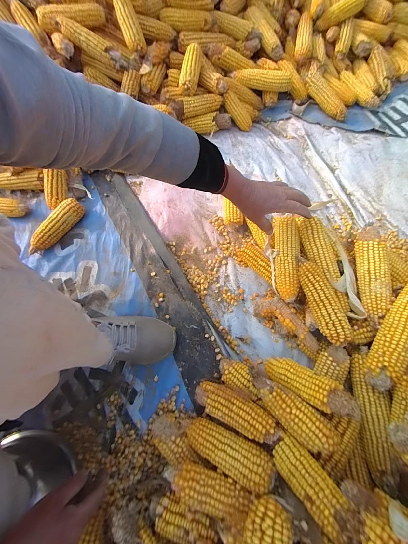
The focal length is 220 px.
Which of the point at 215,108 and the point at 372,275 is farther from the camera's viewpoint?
the point at 215,108

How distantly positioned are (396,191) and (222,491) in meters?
0.796

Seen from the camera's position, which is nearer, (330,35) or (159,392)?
(159,392)

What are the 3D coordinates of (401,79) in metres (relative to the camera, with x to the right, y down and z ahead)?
(0.722, -0.704, 0.735)

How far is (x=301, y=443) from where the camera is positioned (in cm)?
34.1

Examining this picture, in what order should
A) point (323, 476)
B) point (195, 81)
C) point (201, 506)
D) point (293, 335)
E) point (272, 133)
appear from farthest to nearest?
point (272, 133), point (195, 81), point (293, 335), point (201, 506), point (323, 476)

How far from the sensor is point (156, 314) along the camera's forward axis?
1.789 feet

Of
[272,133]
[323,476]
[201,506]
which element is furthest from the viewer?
[272,133]

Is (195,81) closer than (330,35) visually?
Yes

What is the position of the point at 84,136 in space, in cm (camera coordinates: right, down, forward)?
(-12.0, -13.7, 22.4)

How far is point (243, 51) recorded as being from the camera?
0.717 meters

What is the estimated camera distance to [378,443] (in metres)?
0.351

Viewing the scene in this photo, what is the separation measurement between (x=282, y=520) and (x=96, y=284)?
0.545 meters

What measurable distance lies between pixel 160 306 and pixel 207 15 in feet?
2.962

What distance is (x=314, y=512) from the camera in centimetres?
28.6

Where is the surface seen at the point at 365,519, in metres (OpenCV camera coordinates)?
(0.165, 0.249, 0.233)

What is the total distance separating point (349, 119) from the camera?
69.3 cm

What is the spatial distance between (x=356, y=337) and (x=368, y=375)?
0.218 feet

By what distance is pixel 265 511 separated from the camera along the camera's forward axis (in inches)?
11.01

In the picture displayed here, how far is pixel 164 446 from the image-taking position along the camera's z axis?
409 millimetres

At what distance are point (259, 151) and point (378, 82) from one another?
501 mm

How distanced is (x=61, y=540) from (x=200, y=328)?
0.332 m

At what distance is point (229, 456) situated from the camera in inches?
14.22
